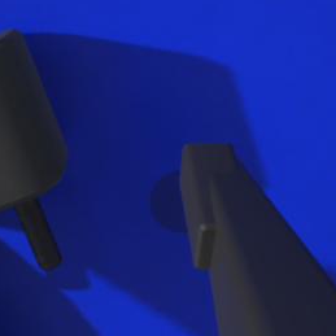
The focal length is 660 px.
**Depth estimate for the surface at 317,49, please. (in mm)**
Estimated at 122 mm.

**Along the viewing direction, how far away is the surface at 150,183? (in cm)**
Its depth is about 12.6 cm.

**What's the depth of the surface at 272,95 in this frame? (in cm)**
Approximately 12.4 cm.

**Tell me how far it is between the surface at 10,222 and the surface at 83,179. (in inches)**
Looks like 0.6 in.

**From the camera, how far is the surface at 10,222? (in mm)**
126 mm, roughly.

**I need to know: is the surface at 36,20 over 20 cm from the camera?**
No.

